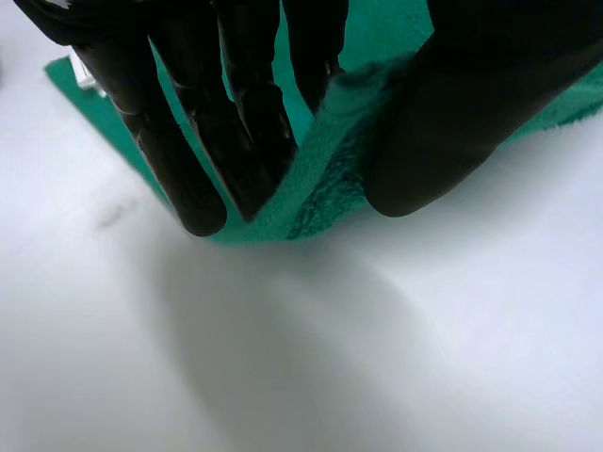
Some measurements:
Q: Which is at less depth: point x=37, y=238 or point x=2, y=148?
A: Point x=37, y=238.
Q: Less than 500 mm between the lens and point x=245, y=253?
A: Yes.
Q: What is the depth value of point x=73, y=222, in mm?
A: 253 mm.
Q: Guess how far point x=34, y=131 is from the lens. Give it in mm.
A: 296 mm.
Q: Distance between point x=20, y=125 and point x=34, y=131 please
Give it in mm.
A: 18 mm.
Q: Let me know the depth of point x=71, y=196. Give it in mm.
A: 263 mm.
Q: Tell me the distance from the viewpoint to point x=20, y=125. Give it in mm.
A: 302 mm.
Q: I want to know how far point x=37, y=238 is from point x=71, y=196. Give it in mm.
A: 36 mm.
